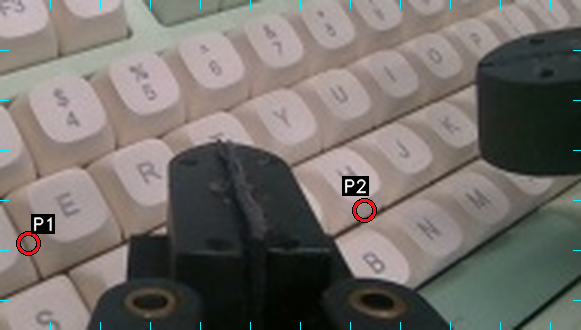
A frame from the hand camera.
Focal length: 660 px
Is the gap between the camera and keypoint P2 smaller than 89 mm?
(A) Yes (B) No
(B) No

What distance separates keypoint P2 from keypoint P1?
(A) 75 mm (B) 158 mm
(A) 75 mm

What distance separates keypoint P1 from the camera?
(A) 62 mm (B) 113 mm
(B) 113 mm

